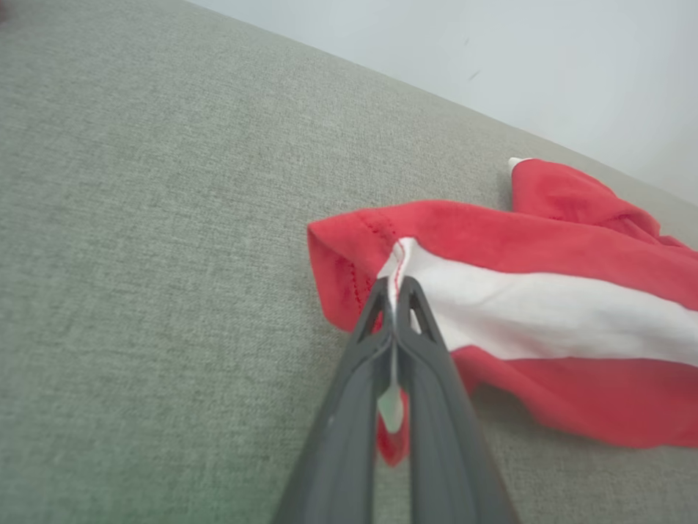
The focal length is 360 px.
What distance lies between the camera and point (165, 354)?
0.383 ft

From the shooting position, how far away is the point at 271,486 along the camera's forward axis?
103 millimetres

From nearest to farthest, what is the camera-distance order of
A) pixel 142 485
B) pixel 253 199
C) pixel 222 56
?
pixel 142 485
pixel 253 199
pixel 222 56

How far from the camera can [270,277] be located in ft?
0.47

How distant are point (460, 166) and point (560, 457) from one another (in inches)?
7.50

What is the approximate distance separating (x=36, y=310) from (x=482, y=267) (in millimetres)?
147

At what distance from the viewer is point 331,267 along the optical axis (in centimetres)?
13.1

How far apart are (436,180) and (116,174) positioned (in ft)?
0.55

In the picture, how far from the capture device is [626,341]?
136mm

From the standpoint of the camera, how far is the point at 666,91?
542mm

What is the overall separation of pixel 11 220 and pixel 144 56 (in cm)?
13.9

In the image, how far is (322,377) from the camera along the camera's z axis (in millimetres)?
125

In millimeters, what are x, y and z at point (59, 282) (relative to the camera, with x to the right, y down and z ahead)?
(-92, 7, 121)

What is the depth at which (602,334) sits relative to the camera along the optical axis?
0.13m

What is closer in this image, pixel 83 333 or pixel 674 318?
pixel 83 333

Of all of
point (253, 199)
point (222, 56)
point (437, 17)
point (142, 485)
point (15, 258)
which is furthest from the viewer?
point (437, 17)

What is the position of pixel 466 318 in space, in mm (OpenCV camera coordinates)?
(44, 21, 126)

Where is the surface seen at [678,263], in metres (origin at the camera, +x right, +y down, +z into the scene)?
(0.152, 0.000, 0.144)

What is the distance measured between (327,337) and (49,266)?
0.09 metres

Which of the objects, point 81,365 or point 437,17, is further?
point 437,17

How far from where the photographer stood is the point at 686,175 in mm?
642

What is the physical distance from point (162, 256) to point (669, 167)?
0.88 m
